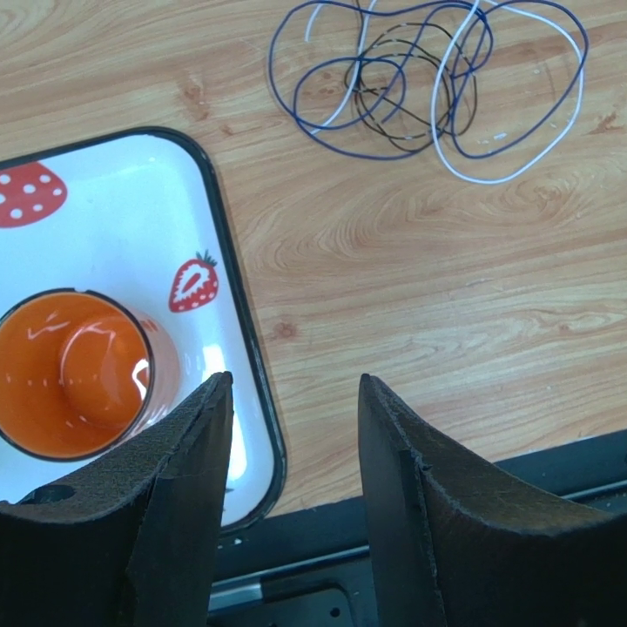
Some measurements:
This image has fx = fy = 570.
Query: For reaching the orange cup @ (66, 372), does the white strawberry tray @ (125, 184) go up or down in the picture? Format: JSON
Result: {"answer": "down"}
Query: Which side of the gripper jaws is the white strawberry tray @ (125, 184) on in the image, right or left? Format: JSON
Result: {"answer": "left"}
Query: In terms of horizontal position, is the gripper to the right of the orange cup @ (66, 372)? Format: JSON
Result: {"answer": true}
